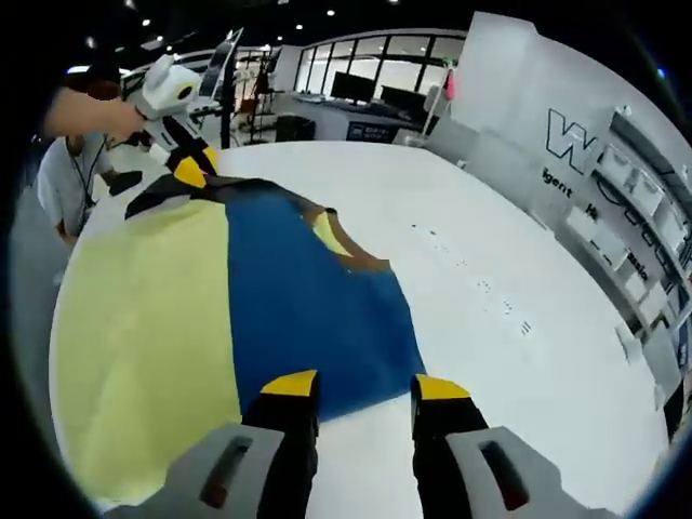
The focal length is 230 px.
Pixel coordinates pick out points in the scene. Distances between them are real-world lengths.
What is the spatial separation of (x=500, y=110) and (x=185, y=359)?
259.1 cm

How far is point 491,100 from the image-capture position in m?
1.49

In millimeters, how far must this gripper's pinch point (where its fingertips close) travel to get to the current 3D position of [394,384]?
50

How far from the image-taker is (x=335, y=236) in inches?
11.01

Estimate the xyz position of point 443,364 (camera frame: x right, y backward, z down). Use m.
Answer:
(0.078, -0.187, 0.087)

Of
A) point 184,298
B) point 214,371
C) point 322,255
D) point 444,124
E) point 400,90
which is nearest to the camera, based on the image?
point 214,371

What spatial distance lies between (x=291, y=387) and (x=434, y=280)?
0.22 m

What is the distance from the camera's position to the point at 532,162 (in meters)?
1.60

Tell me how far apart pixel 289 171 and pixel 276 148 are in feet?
0.59

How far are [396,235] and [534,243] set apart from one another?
0.43m

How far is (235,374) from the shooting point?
0.459 ft

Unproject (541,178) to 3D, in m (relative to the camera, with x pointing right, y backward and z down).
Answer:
(1.793, -1.583, -0.899)

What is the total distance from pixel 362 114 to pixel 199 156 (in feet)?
6.62

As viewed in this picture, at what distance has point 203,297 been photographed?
6.99 inches

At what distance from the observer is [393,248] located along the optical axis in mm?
295

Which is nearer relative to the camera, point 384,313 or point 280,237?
point 384,313

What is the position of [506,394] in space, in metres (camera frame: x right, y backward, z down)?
(0.148, -0.169, 0.125)

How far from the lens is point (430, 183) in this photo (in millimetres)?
540

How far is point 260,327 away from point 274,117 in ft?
15.57

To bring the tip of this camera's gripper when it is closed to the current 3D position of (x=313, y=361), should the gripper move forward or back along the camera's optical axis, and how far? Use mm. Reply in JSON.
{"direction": "forward", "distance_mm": 33}

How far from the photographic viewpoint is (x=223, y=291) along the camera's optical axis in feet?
0.62

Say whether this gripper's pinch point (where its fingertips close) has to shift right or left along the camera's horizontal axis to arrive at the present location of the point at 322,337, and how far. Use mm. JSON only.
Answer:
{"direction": "left", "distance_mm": 40}

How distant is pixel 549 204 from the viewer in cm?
159.2

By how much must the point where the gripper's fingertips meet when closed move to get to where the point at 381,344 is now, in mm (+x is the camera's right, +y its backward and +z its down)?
(7, -55, 6)

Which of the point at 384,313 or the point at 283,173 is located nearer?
the point at 384,313

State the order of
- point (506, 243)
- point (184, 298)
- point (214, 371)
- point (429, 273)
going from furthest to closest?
1. point (506, 243)
2. point (429, 273)
3. point (184, 298)
4. point (214, 371)

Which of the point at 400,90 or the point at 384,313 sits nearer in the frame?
the point at 384,313
